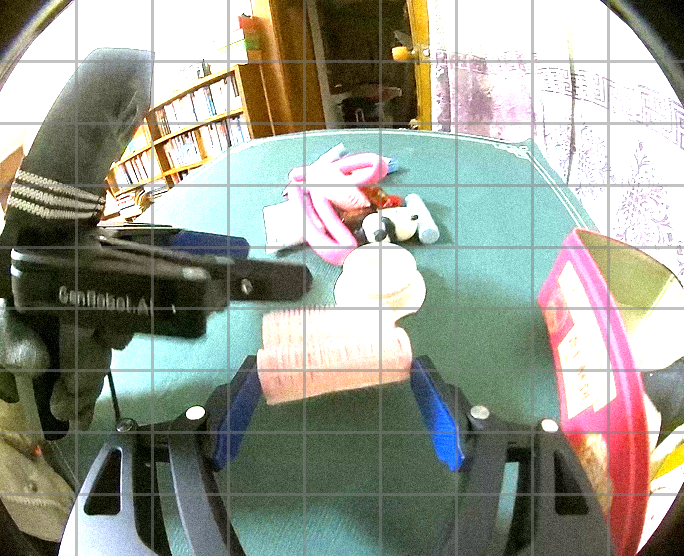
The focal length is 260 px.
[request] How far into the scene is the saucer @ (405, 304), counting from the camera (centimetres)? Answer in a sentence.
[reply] The camera is 17.4 cm from the saucer @ (405, 304).
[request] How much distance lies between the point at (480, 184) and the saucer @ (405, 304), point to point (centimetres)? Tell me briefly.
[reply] Somewhere around 24.9 cm.
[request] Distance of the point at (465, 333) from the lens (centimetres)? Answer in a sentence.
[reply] It's 15.7 cm away.
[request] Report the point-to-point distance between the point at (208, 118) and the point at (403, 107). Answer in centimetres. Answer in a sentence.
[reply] My estimate is 244.7 cm.
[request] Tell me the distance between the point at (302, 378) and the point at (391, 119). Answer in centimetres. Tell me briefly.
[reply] Just about 343.5 cm.
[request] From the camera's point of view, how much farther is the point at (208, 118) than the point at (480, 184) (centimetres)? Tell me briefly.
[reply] 85.8 cm behind.
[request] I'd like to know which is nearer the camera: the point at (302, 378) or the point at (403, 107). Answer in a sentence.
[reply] The point at (302, 378) is closer.
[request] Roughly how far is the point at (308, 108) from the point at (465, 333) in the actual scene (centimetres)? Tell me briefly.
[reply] Close to 208.9 cm.
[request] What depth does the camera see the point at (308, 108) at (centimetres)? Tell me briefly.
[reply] 166.2 cm.
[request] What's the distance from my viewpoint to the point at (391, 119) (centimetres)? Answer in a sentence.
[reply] It's 270.3 cm away.
